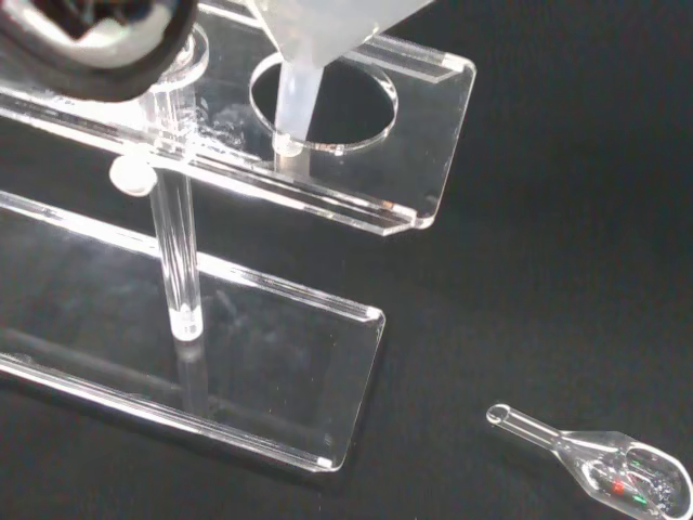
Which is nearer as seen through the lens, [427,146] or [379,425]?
[427,146]

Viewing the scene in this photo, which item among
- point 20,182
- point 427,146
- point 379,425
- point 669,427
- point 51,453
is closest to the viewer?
point 427,146

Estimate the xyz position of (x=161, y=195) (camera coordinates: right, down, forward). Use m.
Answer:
(-0.074, -0.026, 0.260)

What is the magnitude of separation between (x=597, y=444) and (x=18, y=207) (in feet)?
1.139

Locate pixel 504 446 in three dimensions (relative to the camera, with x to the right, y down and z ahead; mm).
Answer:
(81, 97, 348)

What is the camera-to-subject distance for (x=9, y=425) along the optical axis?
1.046 ft

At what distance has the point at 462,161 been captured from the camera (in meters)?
0.468

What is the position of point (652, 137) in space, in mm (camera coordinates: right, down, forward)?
(232, -95, 512)

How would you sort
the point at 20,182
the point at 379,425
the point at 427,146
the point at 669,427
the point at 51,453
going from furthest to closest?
the point at 20,182, the point at 669,427, the point at 379,425, the point at 51,453, the point at 427,146

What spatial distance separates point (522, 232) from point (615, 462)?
15.8 centimetres

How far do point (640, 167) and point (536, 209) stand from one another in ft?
0.332

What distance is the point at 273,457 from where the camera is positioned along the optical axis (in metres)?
0.327

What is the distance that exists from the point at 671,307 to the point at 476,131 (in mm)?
179

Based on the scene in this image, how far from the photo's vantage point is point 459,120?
20.8 cm

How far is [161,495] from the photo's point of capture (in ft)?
1.018

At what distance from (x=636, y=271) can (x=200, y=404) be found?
285 millimetres

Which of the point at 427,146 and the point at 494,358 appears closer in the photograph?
the point at 427,146

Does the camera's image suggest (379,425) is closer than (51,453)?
No

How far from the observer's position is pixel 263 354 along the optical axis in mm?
357

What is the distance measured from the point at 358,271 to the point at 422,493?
0.134m

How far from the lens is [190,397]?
339mm

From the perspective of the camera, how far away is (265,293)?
0.380 meters

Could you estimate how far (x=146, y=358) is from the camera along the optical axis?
0.347 m
